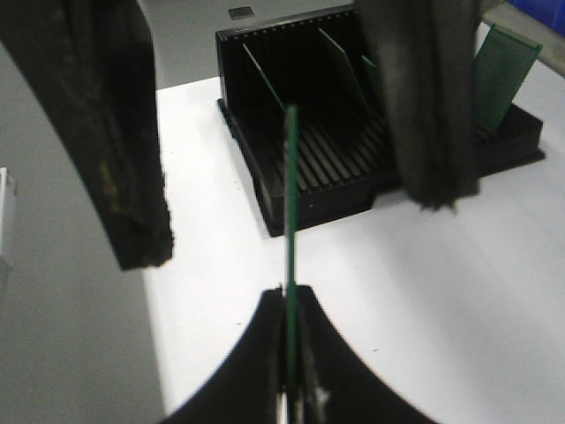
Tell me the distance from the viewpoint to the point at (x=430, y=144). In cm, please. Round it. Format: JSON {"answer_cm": 9}
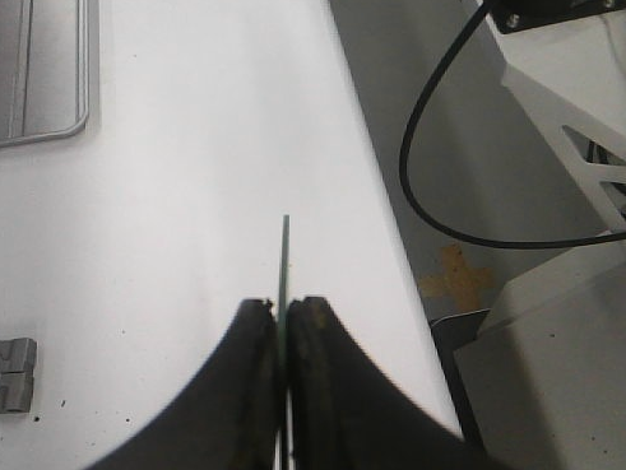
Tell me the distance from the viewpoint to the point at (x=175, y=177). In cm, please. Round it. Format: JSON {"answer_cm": 40}
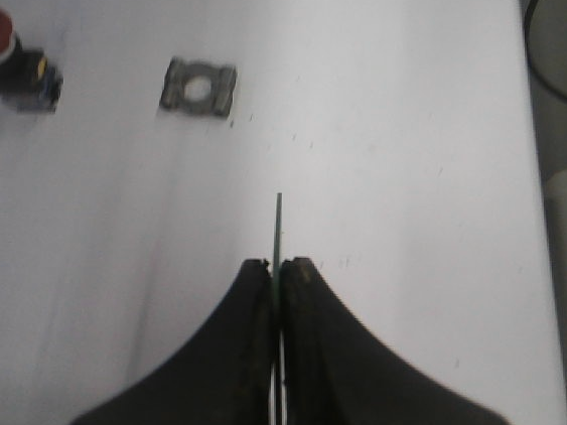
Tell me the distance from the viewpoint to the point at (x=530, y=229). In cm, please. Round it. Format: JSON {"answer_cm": 32}
